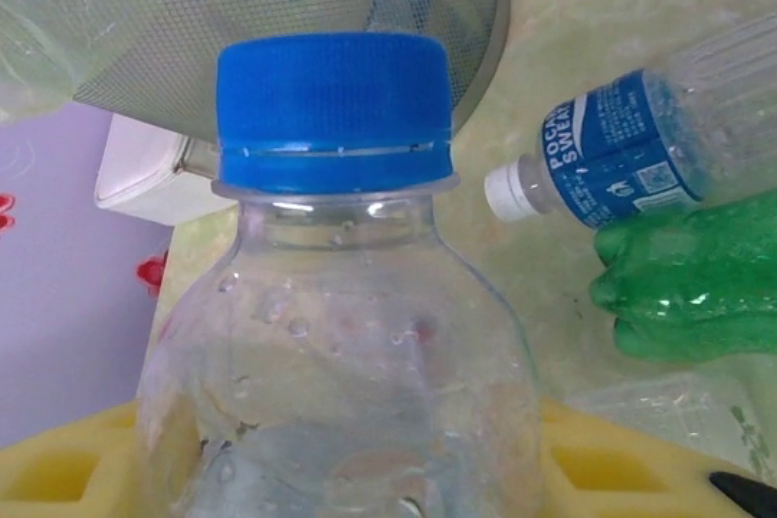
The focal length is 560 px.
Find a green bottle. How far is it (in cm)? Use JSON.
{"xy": [687, 284], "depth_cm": 20.3}
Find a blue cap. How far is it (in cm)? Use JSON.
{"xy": [328, 112], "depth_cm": 6.4}
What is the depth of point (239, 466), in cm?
6.2
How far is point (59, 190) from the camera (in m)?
0.662
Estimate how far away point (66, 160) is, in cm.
66.9
